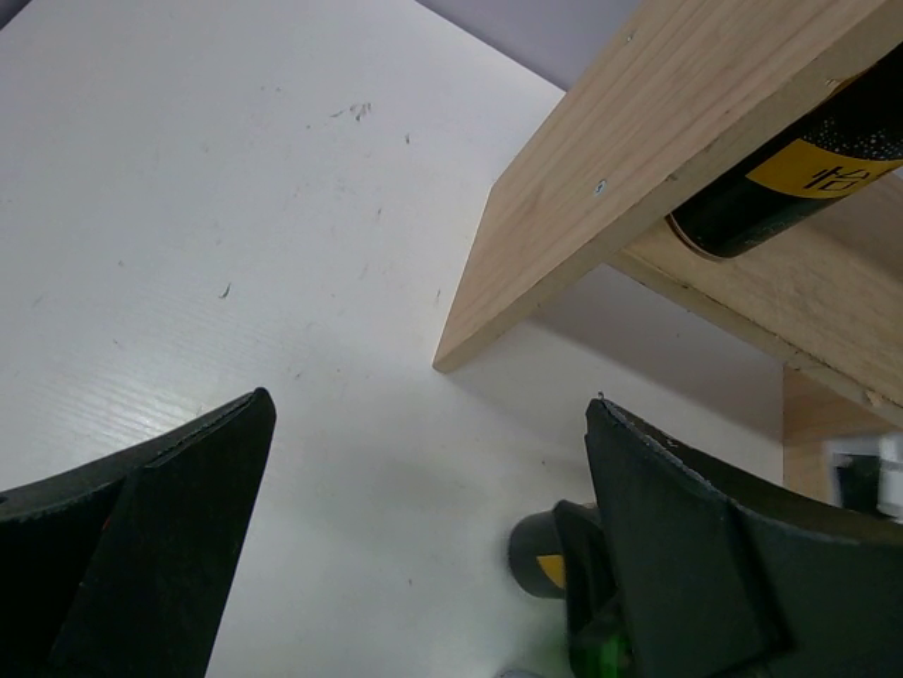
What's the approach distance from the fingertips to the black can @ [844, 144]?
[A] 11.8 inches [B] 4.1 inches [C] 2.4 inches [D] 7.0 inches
[B]
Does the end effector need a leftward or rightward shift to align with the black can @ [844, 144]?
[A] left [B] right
[B]
